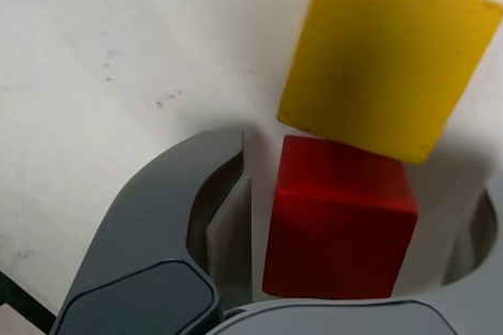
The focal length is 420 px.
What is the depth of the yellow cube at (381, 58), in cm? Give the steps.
Physical span ≈ 4.0 cm
Edges: (301, 34), (465, 85)
Span in the image = √((465 − 301)² + (85 − 34)²) = 172 px
Distance = focal length × physical span / span in the image = 420 × 4.0 / 172 = 9.8 cm
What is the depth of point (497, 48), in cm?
12.0
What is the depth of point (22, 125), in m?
0.164
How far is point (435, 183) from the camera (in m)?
0.145
